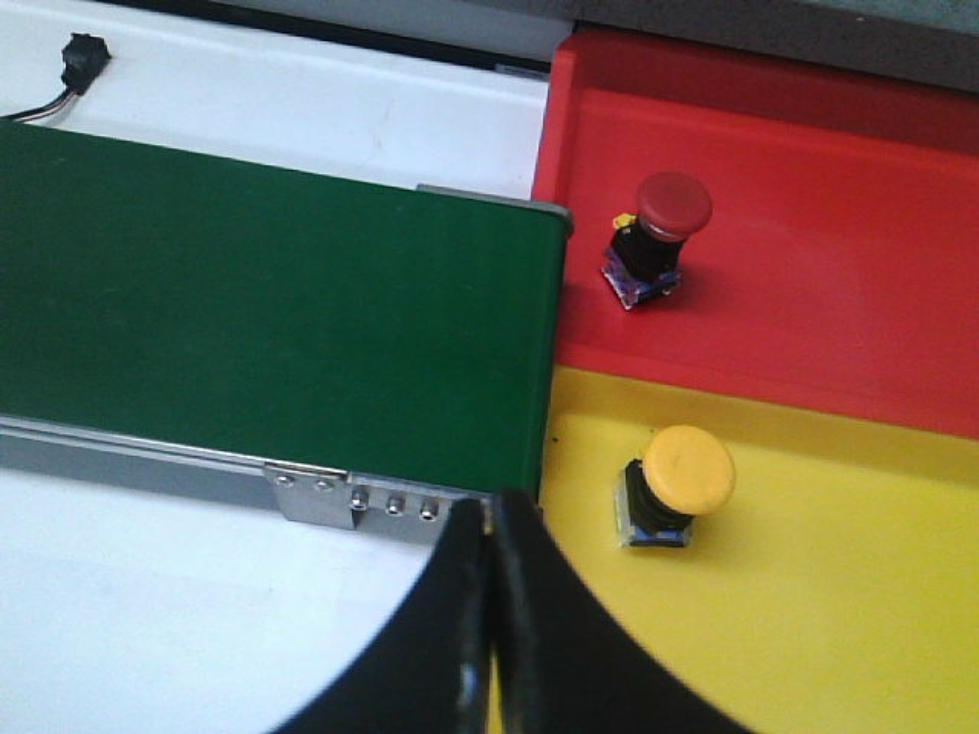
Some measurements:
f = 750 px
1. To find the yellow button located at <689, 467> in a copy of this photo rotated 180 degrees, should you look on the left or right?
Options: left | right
left
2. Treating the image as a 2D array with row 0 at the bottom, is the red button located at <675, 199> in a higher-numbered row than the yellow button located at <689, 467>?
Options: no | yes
yes
